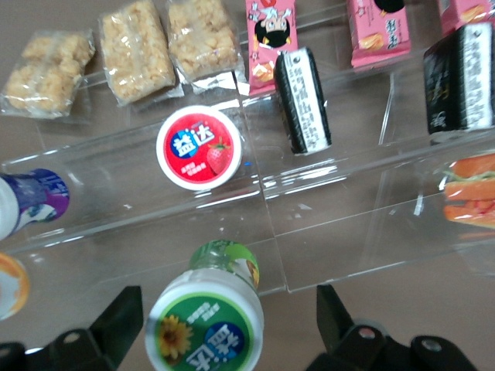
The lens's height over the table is 36 cm.
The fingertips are 21 cm off the table.
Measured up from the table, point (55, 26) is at 0 cm.
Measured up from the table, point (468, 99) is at 14 cm.
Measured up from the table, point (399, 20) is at 6 cm.
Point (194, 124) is 17 cm above the table.
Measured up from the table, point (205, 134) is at 17 cm.
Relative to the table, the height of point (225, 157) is 17 cm.
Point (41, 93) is 5 cm above the table.
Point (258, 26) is 6 cm above the table.
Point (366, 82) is 0 cm above the table.
